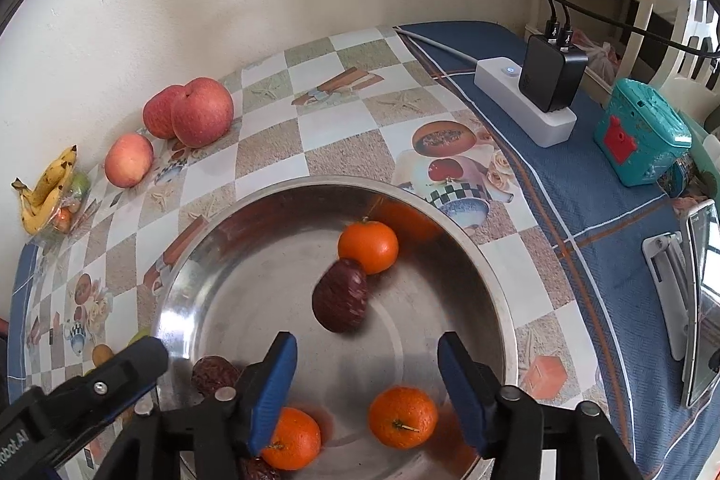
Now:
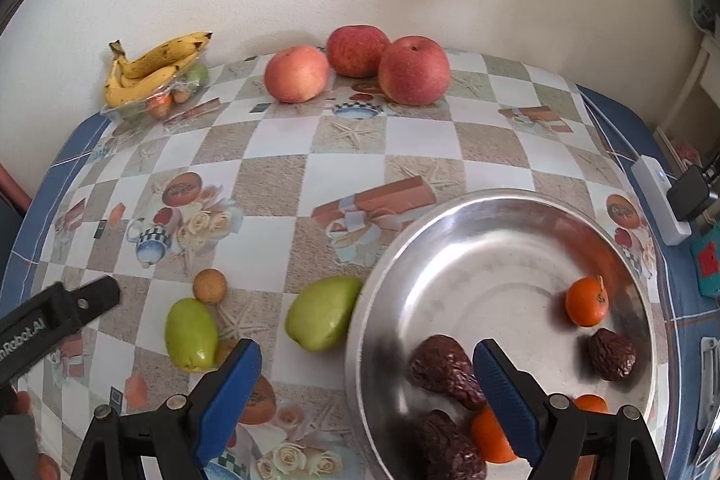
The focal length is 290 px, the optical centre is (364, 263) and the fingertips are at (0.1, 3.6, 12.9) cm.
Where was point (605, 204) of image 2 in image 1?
[411, 141]
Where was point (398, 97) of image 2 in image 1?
[193, 144]
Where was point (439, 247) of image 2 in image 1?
[213, 275]
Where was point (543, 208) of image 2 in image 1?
[292, 193]
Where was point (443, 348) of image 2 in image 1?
[199, 369]
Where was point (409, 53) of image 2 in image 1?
[181, 105]
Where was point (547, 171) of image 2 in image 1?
[325, 143]
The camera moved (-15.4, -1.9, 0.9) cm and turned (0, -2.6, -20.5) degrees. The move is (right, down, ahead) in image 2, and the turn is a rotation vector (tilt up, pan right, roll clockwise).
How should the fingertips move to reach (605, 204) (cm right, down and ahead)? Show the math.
Match in image 1: (411, 141)
Lens distortion: too large to triangulate
Depth by eye: about 20.4 cm
Right of the camera: about 23.3 cm
Down from the camera: about -5.8 cm
Offset = (right, down, depth) - fingertips = (23.3, -5.8, 20.4) - (0.1, 3.6, 12.9) = (23.2, -9.4, 7.5) cm
Between the fingers? no
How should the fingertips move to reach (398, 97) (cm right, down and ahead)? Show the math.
Match in image 1: (193, 144)
Lens distortion: too large to triangulate
Depth by eye: about 25.7 cm
Right of the camera: about 3.4 cm
Down from the camera: about -16.8 cm
Offset = (right, down, depth) - fingertips = (3.4, -16.8, 25.7) - (0.1, 3.6, 12.9) = (3.3, -20.4, 12.8) cm
Between the fingers? no
